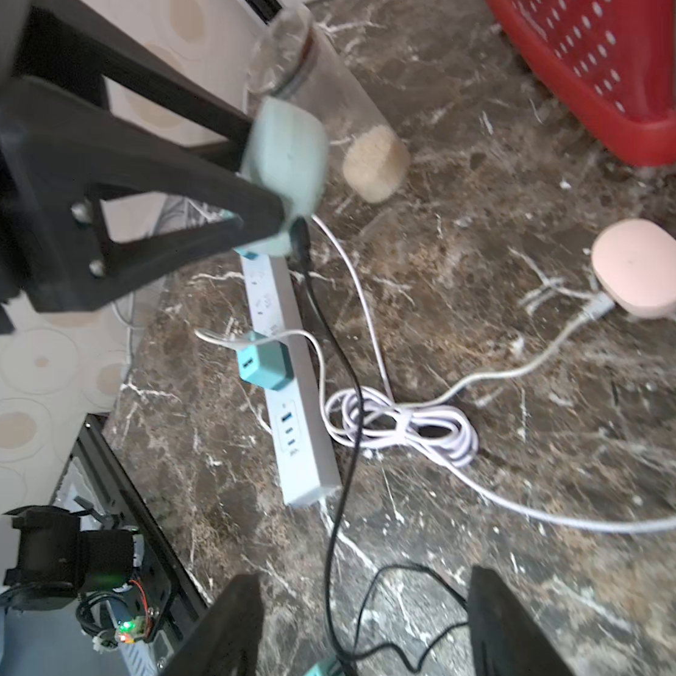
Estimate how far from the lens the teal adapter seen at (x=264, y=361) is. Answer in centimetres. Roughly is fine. 36 cm
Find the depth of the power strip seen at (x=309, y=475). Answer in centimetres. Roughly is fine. 35 cm
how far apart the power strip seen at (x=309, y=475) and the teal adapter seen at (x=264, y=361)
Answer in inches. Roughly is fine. 4 in
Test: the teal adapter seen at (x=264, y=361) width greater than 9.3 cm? No
